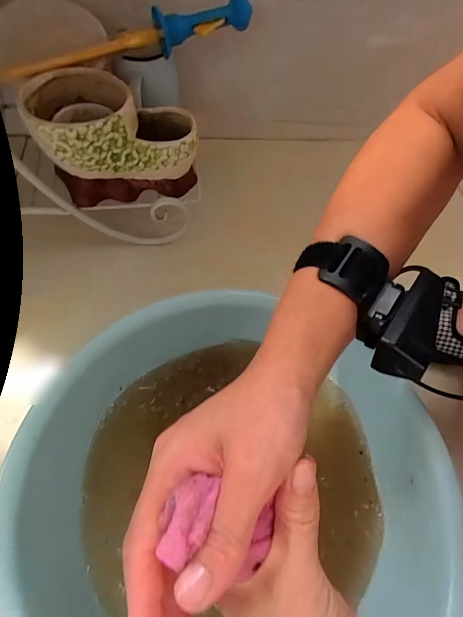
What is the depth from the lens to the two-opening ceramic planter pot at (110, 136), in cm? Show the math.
Edge pixels: (20, 88), (188, 170)
True size across the line of sight: about 23.0 cm
Size in the image = sqrt((188 - 20)^2 + (170 - 88)^2) = 187 px
Focal length: about 350 px
Distance = focal length * true size / size in the image = 350 * 23.0 / 187 = 43.0 cm
